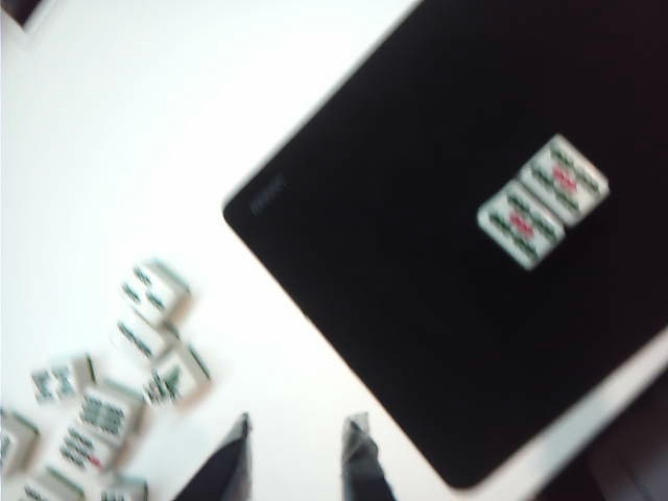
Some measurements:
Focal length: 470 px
<question>I'd like the distance from the camera to point <500, 361>.
[A] 768mm
[B] 514mm
[C] 1149mm
[D] 344mm</question>
<answer>D</answer>
<question>Taking depth into account, what's the distance between point <353, 269> and point <20, 415>?
[A] 335mm
[B] 655mm</question>
<answer>A</answer>
<question>Distance, point <500, 361> to point <325, 240>?
[A] 280mm
[B] 158mm
[C] 89mm
[D] 496mm</question>
<answer>B</answer>
<question>Estimate how far from the lens point <353, 269> is.
[A] 542mm
[B] 366mm
[C] 167mm
[D] 247mm</question>
<answer>B</answer>
<question>Estimate the distance between the camera and point <325, 240>.
[A] 371mm
[B] 1323mm
[C] 700mm</question>
<answer>A</answer>
<question>Which has the lower depth value, point <506, 33> or point <37, 65>?
[A] point <506, 33>
[B] point <37, 65></question>
<answer>A</answer>
<question>Between point <37, 65> and point <218, 267>, how far is it?
[A] 999mm
[B] 503mm
[C] 1984mm
[D] 253mm</question>
<answer>D</answer>
